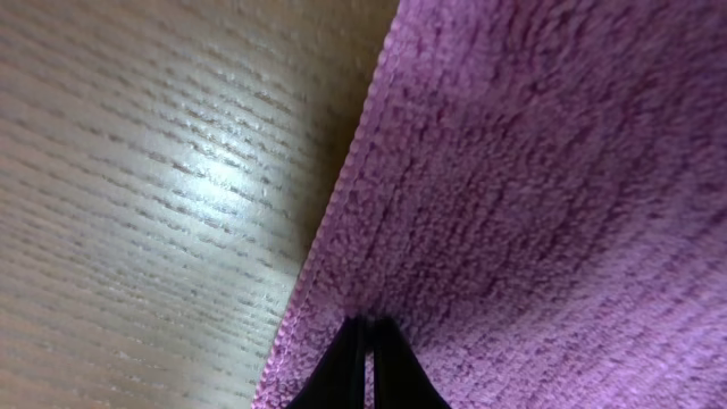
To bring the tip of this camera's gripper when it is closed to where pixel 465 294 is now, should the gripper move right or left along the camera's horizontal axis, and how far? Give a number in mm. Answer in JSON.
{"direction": "right", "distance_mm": 24}

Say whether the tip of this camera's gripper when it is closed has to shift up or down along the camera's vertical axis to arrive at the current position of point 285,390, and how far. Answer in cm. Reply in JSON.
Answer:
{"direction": "down", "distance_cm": 1.8}

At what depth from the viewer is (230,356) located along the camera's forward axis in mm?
100

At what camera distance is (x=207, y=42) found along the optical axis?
6.8 cm

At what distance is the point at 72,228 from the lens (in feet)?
0.27

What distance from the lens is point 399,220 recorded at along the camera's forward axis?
0.08 meters

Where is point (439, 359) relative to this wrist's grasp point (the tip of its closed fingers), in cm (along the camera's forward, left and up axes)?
(0.0, -2.0, -0.6)

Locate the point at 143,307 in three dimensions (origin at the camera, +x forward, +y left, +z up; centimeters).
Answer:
(9.3, 5.6, -2.6)

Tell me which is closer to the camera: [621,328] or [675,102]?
[675,102]

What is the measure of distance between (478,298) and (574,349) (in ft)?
0.10

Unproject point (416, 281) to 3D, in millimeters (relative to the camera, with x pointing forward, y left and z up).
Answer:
(85, -11, -18)

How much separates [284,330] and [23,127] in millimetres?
71

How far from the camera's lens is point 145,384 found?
0.341 feet

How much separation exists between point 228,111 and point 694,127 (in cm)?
9.0

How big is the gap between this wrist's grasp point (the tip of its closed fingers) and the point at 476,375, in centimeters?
3.3

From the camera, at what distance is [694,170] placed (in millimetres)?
73

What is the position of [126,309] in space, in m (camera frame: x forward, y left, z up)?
(0.093, 0.061, -0.027)

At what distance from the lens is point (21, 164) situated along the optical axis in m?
0.08

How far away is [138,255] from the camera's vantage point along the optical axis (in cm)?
8.6

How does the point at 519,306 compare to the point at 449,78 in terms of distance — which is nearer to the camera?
the point at 449,78

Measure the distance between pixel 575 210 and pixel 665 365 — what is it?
0.06m

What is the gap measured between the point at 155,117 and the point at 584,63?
0.08m

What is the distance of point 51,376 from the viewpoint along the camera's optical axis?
102mm

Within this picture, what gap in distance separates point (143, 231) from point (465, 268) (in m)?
0.07
